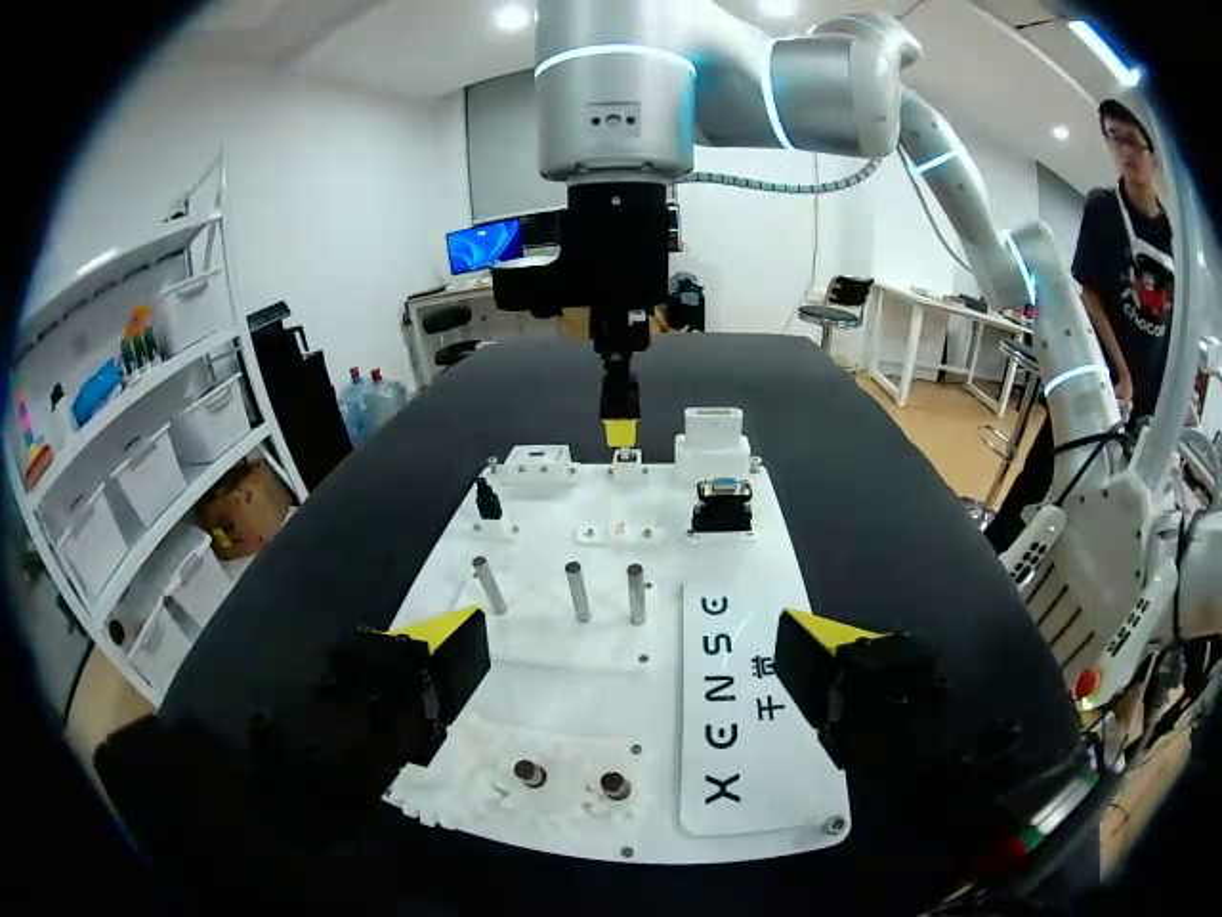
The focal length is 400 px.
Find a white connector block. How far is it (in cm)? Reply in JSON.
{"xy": [711, 447], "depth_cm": 31.1}
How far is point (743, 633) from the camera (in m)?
0.200
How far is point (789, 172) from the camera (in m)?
2.174
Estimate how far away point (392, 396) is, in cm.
173.3
